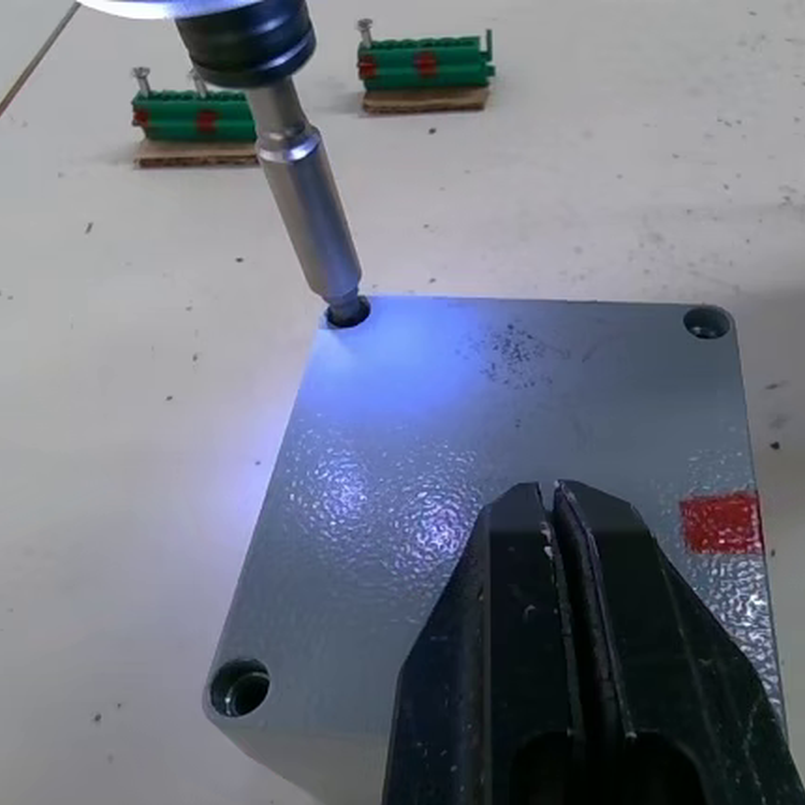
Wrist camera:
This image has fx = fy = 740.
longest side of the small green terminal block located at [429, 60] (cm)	4.6
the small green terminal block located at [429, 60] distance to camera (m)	0.250
